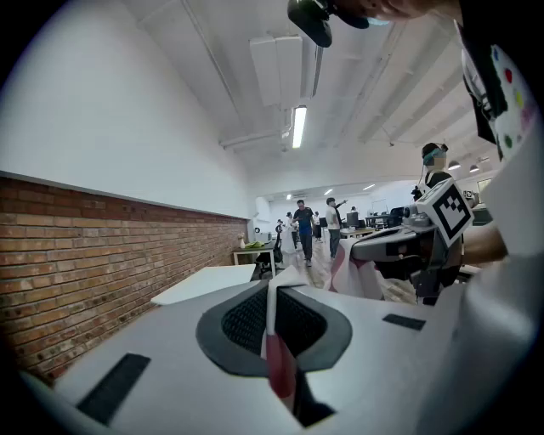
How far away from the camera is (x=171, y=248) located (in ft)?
3.429

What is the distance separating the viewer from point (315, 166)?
3702 millimetres

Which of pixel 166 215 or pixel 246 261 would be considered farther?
pixel 246 261

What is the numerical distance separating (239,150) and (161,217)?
8.608 ft

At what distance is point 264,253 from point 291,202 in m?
3.965

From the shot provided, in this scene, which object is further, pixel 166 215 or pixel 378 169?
pixel 378 169

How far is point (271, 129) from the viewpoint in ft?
6.500

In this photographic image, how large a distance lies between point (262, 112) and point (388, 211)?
21.676 ft

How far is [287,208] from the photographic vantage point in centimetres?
622.0

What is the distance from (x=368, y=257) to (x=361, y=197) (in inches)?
282.52

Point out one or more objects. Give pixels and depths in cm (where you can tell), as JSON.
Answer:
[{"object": "tablecloth", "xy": [274, 340]}, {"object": "white table", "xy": [209, 281], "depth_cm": 93.6}]

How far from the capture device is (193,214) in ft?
4.803

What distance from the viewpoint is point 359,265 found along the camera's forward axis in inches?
6.61

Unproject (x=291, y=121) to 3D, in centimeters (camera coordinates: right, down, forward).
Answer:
(35.8, -159.1, 180.5)

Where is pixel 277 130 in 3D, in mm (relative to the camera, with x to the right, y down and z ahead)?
(127, -1537, 1978)

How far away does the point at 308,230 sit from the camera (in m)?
3.420

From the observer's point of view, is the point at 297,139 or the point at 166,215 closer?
the point at 166,215

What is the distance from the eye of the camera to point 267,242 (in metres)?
2.846
